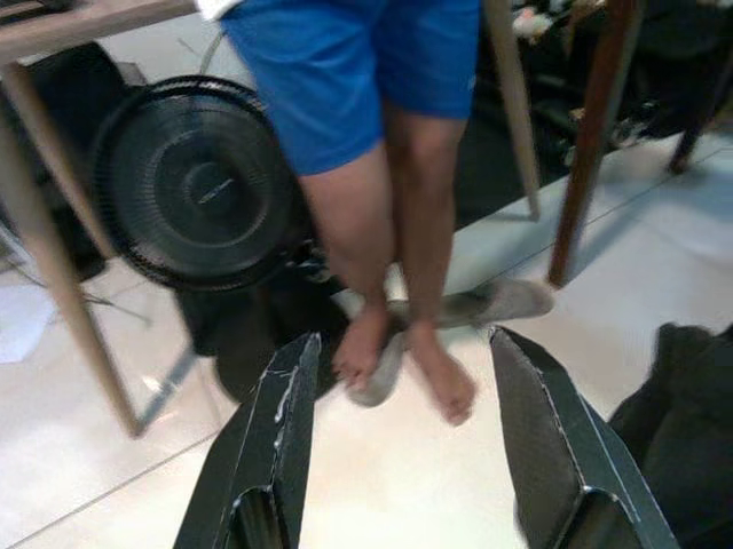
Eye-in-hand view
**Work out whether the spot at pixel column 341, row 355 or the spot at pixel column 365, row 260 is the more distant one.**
the spot at pixel column 341, row 355

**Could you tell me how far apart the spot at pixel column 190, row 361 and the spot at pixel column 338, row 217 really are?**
61.0 cm

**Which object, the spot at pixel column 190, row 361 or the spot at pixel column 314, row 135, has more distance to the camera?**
the spot at pixel column 190, row 361

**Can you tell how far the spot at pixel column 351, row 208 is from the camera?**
57.1 cm

